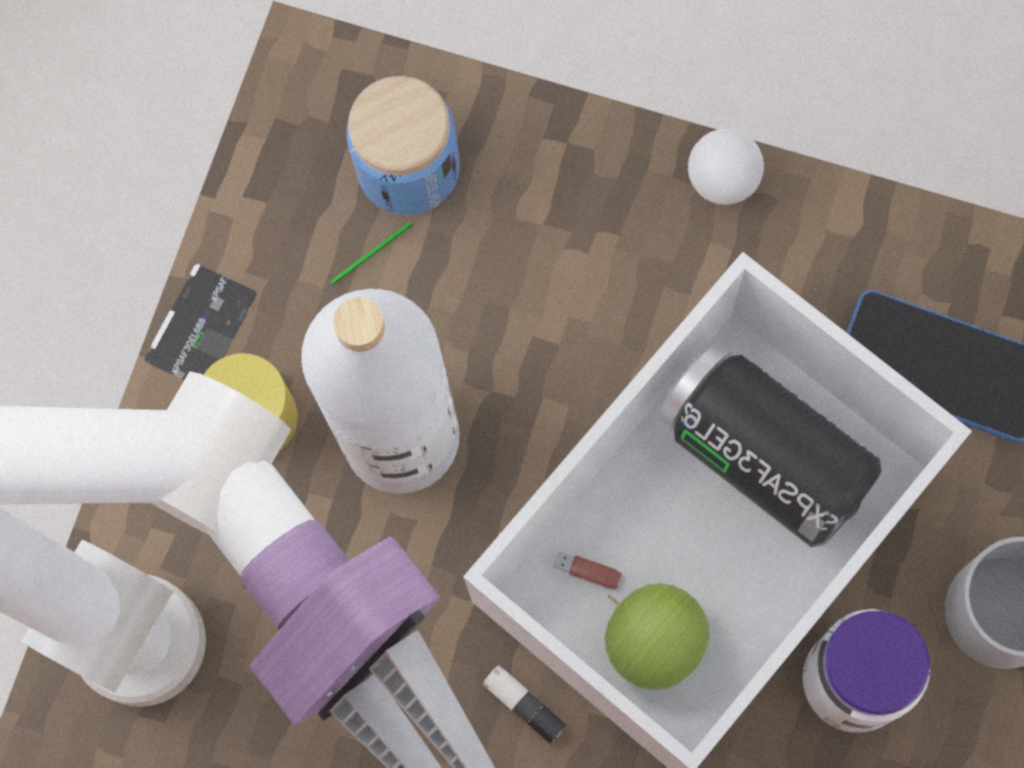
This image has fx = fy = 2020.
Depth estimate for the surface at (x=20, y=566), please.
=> Around 1.19m
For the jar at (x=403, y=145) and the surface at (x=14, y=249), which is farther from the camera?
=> The surface at (x=14, y=249)
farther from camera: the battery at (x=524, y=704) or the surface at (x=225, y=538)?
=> The battery at (x=524, y=704)
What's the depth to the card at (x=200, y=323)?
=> Around 1.54m
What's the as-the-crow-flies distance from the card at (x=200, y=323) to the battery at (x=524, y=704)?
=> Around 0.38m
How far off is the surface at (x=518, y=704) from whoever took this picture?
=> Around 1.44m
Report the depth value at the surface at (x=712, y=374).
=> Around 1.40m
